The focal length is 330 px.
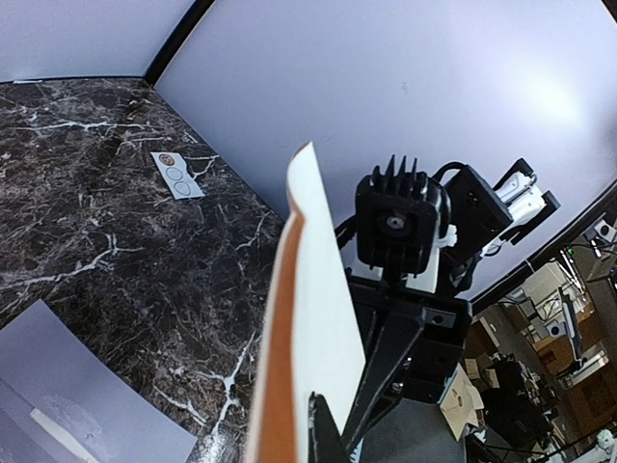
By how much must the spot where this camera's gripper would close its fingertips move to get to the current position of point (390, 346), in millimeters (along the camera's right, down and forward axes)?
(42, 1, 58)

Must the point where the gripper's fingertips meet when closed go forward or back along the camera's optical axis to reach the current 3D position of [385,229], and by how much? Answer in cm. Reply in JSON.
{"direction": "forward", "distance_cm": 5.7}

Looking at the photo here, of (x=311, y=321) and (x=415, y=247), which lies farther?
(x=415, y=247)

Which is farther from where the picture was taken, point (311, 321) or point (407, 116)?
point (407, 116)

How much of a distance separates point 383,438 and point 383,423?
30mm

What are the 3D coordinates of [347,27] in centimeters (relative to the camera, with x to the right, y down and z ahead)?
(10.2, -44.4, 61.9)

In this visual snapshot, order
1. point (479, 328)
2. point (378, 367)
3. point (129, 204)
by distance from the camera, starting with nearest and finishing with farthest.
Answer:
point (378, 367) → point (129, 204) → point (479, 328)

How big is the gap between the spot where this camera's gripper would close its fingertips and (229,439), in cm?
29.9

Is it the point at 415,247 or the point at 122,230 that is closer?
the point at 415,247

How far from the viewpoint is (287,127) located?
0.732 meters

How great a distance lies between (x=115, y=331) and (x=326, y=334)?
0.305m

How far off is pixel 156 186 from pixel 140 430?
376 millimetres

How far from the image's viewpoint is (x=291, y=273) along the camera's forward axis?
8.5 centimetres

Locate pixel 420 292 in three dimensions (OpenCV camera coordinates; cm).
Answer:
(7.0, 3.5, 18.2)

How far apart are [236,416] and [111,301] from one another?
19.7cm

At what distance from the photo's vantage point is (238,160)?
790 millimetres

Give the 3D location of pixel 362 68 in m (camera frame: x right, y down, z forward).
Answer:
(0.132, -0.351, 0.643)

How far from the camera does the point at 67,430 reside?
0.204m

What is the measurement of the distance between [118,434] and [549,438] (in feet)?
14.844

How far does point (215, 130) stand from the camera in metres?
0.782

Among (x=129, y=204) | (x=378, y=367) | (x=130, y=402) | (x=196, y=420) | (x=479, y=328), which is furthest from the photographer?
(x=479, y=328)

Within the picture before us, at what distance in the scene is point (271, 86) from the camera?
27.94 inches

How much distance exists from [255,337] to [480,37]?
28.42 inches

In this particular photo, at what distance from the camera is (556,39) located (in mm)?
482

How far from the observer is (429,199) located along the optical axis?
0.419ft

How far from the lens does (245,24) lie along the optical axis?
0.673 metres

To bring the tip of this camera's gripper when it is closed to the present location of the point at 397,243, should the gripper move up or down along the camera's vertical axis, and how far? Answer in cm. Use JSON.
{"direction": "up", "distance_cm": 4.9}
